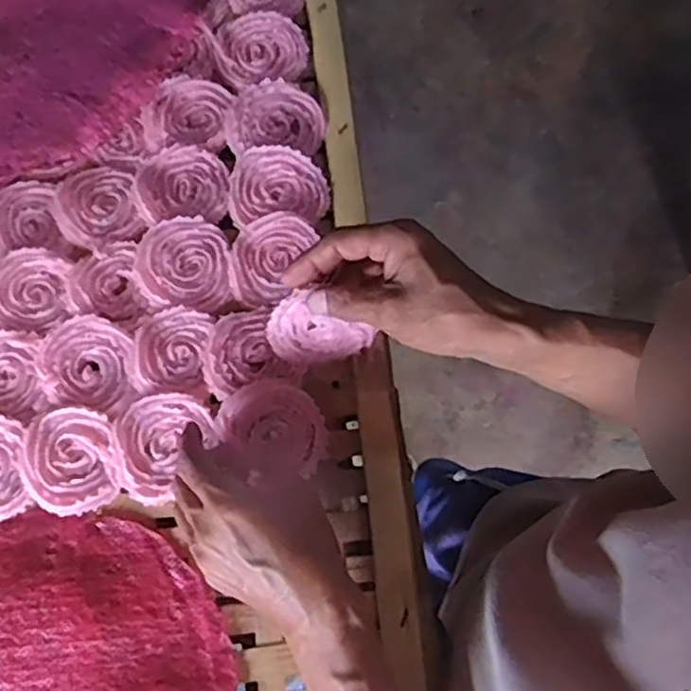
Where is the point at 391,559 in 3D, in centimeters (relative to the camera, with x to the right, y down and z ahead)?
(3.1, 14.7, 47.4)

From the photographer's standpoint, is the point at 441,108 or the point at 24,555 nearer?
the point at 24,555

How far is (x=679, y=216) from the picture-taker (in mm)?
1484

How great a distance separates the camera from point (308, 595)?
1.314 ft

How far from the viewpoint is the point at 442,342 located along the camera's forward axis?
0.417m

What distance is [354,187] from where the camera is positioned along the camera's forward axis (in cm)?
56.2

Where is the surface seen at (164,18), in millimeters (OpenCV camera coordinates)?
(-153, -276, 585)

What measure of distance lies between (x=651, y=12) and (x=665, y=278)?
2.028 feet

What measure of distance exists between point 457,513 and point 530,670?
0.384m

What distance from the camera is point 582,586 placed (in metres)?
0.391

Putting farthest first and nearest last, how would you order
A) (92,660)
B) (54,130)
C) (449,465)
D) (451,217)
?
(451,217) > (449,465) > (54,130) > (92,660)

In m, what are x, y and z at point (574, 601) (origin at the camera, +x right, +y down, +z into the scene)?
(0.129, 0.144, 0.391)

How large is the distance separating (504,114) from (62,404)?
133.0cm

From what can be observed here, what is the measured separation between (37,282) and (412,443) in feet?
3.158

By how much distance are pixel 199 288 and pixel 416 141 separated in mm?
1109

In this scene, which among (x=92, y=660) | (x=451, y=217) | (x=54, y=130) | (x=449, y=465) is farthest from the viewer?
(x=451, y=217)

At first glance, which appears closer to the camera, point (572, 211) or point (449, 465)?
point (449, 465)

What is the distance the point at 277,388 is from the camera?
0.502 m

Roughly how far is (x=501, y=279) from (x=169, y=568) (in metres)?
1.117

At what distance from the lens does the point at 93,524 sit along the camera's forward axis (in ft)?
1.575

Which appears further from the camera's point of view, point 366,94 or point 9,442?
point 366,94

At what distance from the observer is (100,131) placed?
56.0cm

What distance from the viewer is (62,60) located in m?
0.574
